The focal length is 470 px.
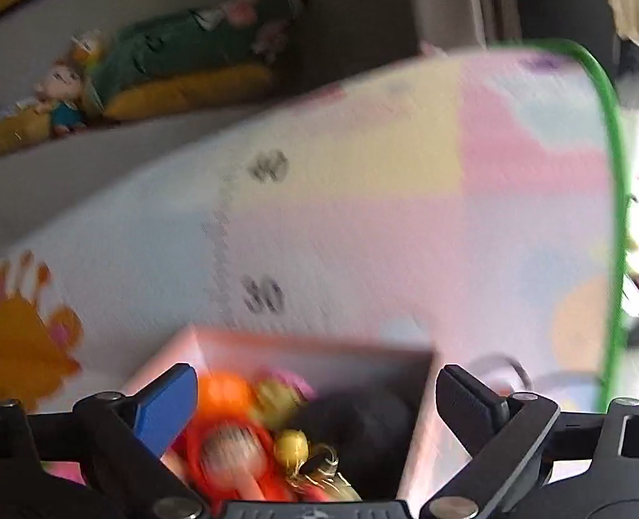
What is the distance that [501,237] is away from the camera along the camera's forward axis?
289 mm

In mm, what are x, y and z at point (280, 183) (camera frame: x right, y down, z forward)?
(-29, -56, 345)

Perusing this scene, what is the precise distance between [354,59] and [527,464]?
109.1 cm

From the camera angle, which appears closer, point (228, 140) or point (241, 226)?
point (241, 226)

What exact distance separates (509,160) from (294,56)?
84.0 cm

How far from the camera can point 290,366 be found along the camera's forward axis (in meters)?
0.327

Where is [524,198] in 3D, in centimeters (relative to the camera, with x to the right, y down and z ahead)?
(13.2, -4.0, 28.2)

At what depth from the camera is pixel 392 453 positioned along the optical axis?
0.744 feet

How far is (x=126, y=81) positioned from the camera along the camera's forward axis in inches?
37.63

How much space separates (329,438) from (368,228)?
0.143m

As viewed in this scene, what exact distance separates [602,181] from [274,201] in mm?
231

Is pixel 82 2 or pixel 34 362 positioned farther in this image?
pixel 82 2

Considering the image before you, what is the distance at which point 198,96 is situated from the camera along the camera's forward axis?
0.956 m

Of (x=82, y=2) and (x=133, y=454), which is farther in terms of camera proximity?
(x=82, y=2)

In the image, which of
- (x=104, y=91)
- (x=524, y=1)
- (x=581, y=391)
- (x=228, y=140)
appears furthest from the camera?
(x=104, y=91)

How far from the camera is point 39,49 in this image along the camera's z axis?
1203 mm

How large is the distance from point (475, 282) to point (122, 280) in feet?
0.961

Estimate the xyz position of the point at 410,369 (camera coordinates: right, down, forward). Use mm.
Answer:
(60, 72, 298)

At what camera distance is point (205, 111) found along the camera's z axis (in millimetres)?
977

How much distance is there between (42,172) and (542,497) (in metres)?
1.366

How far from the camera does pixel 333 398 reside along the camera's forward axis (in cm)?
26.8

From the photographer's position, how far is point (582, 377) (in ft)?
0.954

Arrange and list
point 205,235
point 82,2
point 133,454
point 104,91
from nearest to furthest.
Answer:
1. point 133,454
2. point 205,235
3. point 104,91
4. point 82,2
